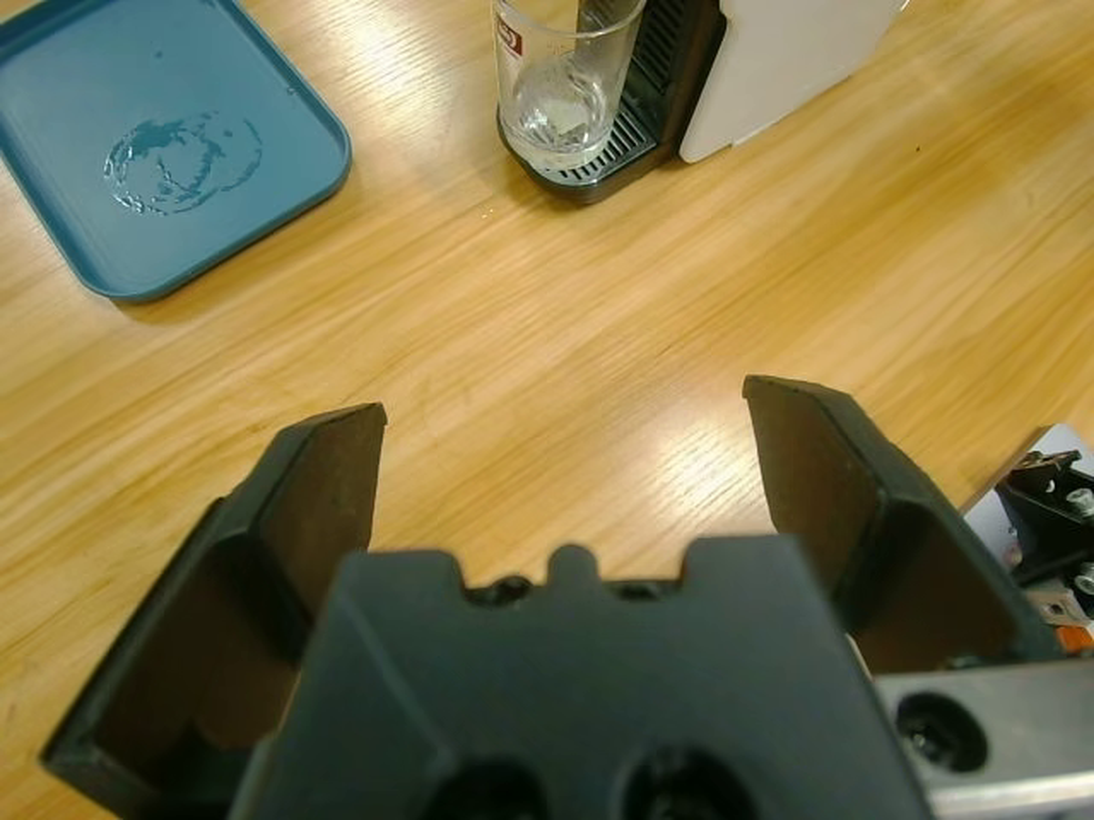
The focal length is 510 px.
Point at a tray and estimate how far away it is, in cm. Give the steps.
Pixel: (103, 190)
Edge pixels: (25, 195), (274, 45)
Size in pixels = √((274 − 25)² + (195 − 45)²) = 291 px
Real size ≈ 17.2 cm
Distance from the camera = focal length × real size ÷ size in pixels = 510 × 17.2 ÷ 291 = 30.1 cm
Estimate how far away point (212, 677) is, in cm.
6.8
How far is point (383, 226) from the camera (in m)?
0.30
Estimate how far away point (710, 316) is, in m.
0.31
